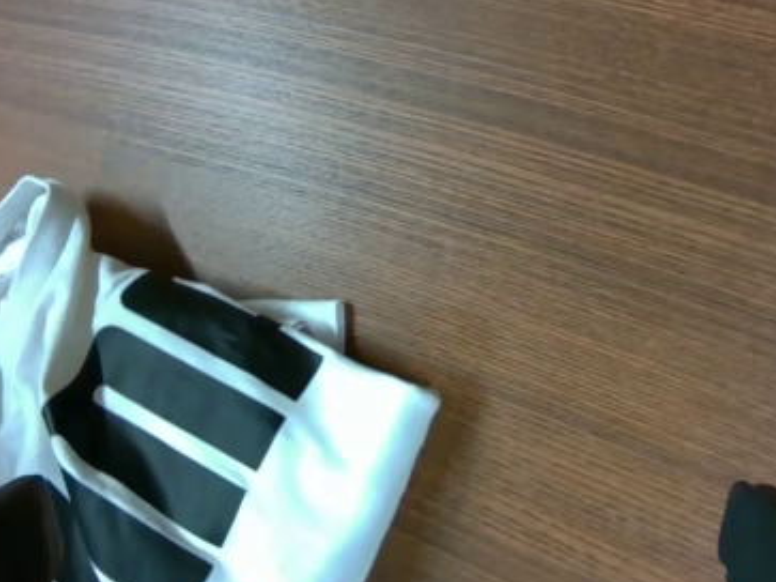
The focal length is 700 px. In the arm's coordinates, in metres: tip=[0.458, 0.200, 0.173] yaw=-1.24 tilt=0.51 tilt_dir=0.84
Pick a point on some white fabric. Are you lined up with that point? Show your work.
White fabric: at (33, 285)
Going straight down, the gripper lands at: (531, 355)
Gap right in the image ≈ -0.198 m
Gap up in the image ≈ 0.026 m
Image right, in the arm's axes = (cos(yaw), sin(yaw)) = (cos(-1.24), sin(-1.24)) = (0.325, -0.946)
Image up, in the arm's axes = (-sin(yaw), cos(yaw)) = (0.946, 0.325)
Move = gap right * image right + gap up * image up = -0.198 * (0.325, -0.946) + 0.026 * (0.946, 0.325) = (-0.040, 0.196) m
New position = tip + move = (0.458, 0.200) + (-0.040, 0.196) = (0.418, 0.396) m
Length of the move = sqrt((-0.040)^2 + 0.196^2) = 0.200 m
Lined up (within 0.02 m)? 0.200 >= 0.02, so no
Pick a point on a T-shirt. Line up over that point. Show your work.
T-shirt: at (223, 443)
Going straight down, the gripper lands at: (531, 355)
Gap right in the image ≈ -0.111 m
Gap up in the image ≈ -0.034 m
Image right, in the arm's axes = (cos(yaw), sin(yaw)) = (cos(-1.24), sin(-1.24)) = (0.325, -0.946)
Image up, in the arm's axes = (-sin(yaw), cos(yaw)) = (0.946, 0.325)
Move = gap right * image right + gap up * image up = -0.111 * (0.325, -0.946) + (-0.034) * (0.946, 0.325) = (-0.068, 0.094) m
New position = tip + move = (0.458, 0.200) + (-0.068, 0.094) = (0.390, 0.294) m
Length of the move = sqrt((-0.068)^2 + 0.094^2) = 0.116 m
Lined up to begin with (within 0.02 m)? 0.116 >= 0.02, so no
